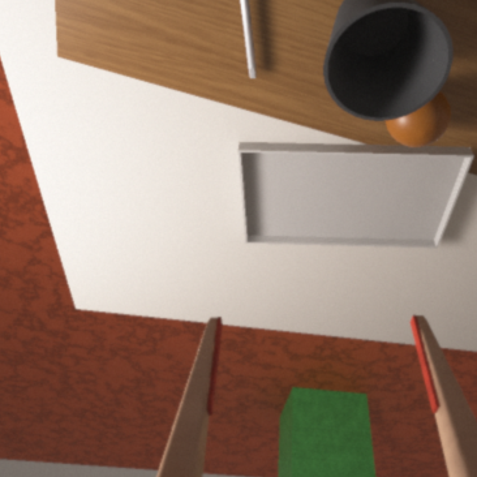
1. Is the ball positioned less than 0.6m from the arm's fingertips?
yes
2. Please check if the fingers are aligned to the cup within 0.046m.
no
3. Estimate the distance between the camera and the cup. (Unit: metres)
It's 0.378m away.
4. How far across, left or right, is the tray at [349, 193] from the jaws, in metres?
Looks like 0.066m right.
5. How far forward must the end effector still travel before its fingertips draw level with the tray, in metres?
About 0.297m along the axis.
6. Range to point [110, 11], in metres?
0.363m.
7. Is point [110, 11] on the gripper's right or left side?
Hmm, left.
